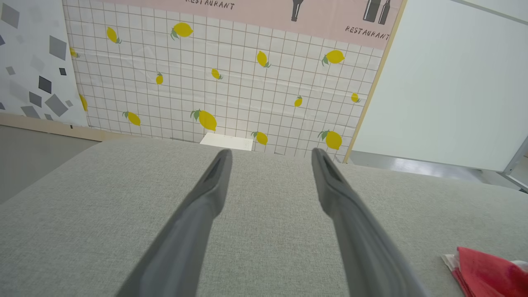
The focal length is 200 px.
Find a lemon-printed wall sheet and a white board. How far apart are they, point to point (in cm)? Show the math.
Lemon-printed wall sheet: pixel (196, 74), depth ≈ 81.9 cm
White board: pixel (446, 116), depth ≈ 106.5 cm
Offset across the image ≈ 127.7 cm
Depth offset = 106.5 − 81.9 = 24.6 cm
Total distance = √(offset across the image² + depth offset²) = √(127.7² + 24.6²) = 130.0 cm
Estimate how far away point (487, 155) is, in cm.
116.5
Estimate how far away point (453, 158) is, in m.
1.177
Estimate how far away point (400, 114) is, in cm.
106.3
